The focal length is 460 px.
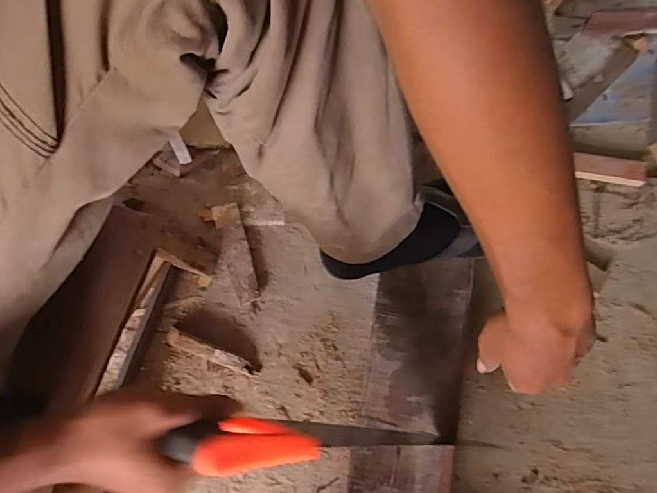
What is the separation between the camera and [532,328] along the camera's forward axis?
0.973 ft

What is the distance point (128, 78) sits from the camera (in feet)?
0.739

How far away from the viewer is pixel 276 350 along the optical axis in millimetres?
657

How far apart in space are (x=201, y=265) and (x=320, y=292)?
17.2 cm

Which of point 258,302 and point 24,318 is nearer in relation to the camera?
point 24,318

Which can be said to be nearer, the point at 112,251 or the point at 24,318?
the point at 24,318

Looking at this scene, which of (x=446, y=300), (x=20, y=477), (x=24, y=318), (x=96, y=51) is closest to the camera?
(x=96, y=51)

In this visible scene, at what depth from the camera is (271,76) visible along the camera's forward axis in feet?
0.767

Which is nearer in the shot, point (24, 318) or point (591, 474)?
point (24, 318)

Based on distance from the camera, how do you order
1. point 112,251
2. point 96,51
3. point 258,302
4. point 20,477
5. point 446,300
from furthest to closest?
point 258,302 → point 446,300 → point 112,251 → point 20,477 → point 96,51

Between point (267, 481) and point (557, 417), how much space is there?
1.327 feet

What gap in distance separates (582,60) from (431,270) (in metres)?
0.454

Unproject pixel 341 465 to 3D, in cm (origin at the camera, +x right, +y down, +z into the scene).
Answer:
(1.8, 29.6, 61.6)

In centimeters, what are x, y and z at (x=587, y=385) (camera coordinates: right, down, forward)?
(36.1, 19.3, 61.7)

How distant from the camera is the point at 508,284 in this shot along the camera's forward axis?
273 millimetres

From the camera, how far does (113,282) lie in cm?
46.1

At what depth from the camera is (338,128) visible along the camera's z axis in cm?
31.8

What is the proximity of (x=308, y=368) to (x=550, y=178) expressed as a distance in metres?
0.489

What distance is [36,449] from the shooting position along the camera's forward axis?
29.0 centimetres

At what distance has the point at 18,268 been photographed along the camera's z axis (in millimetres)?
292

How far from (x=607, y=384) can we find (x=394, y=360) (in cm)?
31.6

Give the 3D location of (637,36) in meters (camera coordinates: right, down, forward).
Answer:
(0.500, -0.340, 0.711)

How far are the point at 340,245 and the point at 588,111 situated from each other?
49.9 cm
